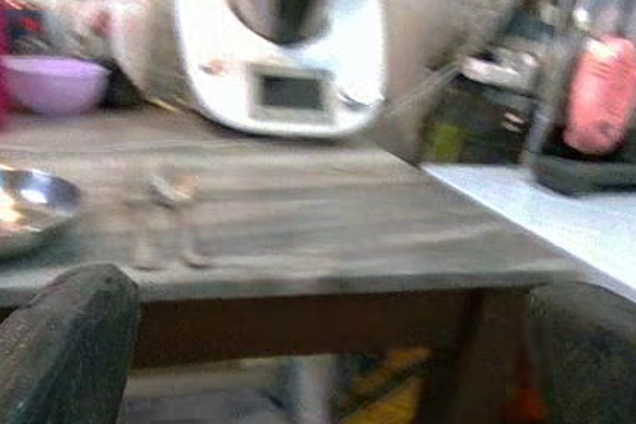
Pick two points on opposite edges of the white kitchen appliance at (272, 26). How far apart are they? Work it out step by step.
Real size ≈ 29.6 cm
Endpoints: (176, 26), (383, 26)
Size in the image = 383 − 176 = 207 px
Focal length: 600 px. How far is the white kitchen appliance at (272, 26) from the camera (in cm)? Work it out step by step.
Distance = focal length × real size ÷ size in the image = 600 × 29.6 ÷ 207 = 85.8 cm
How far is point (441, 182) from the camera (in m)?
0.757
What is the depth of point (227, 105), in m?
0.792
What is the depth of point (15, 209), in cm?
47.7
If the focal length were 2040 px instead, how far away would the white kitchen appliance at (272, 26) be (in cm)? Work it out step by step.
Distance = focal length × real size ÷ size in the image = 2040 × 29.6 ÷ 207 = 291.7 cm
